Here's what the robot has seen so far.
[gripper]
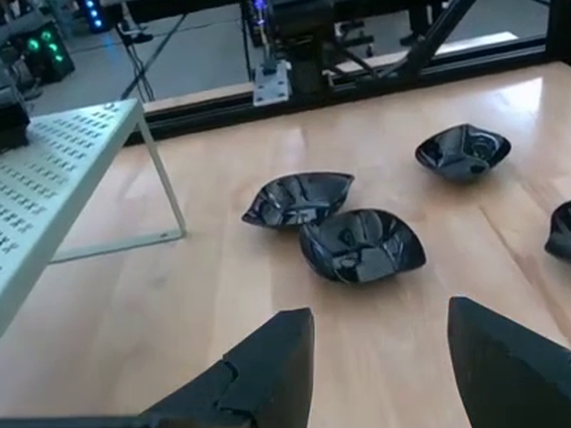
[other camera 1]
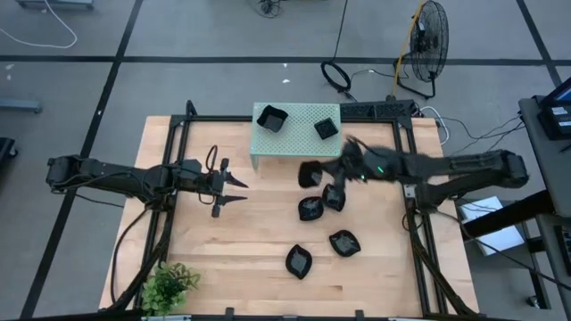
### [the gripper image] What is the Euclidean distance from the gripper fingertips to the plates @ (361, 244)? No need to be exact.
about 10 inches

